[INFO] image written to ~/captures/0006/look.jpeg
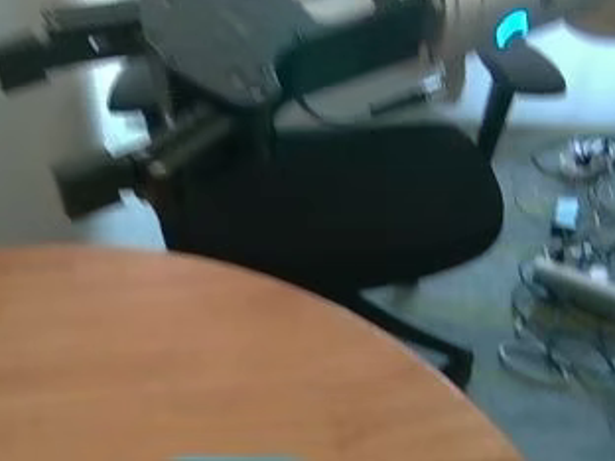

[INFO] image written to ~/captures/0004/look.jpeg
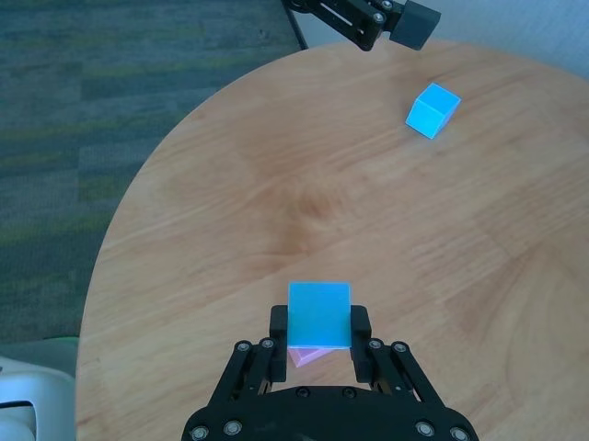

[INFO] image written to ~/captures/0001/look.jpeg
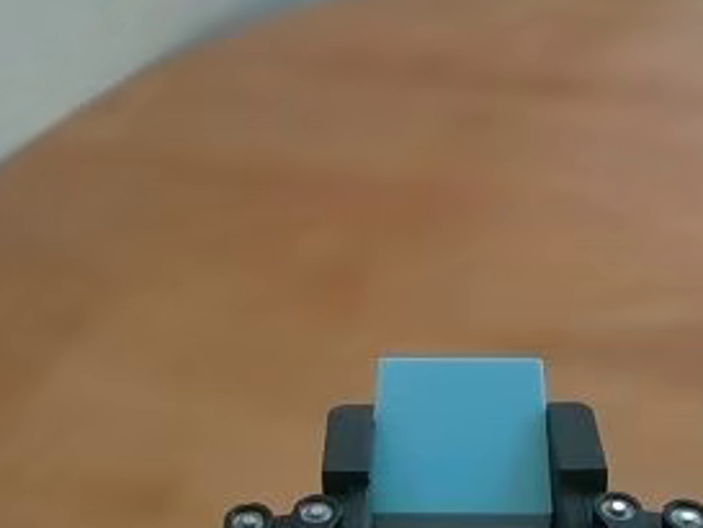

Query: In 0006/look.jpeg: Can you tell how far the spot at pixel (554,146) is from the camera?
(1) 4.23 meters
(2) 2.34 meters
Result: 2
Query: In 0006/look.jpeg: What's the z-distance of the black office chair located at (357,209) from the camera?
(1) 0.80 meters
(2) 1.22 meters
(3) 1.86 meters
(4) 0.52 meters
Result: 2
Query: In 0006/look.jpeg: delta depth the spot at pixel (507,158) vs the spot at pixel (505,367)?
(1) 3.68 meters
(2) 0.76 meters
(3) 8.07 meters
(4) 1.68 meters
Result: 2
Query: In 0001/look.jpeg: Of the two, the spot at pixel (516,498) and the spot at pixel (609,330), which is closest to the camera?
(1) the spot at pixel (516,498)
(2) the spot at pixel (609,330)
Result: 1
